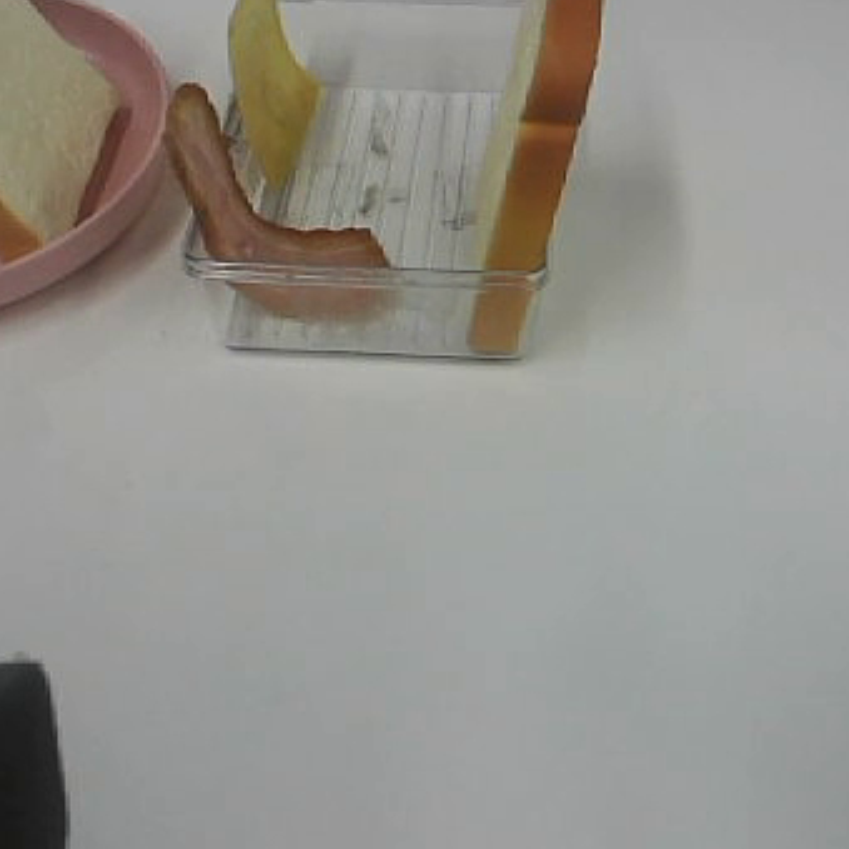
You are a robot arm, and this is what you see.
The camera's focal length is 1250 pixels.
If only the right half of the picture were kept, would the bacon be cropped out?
Yes
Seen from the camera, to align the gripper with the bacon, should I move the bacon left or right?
Right
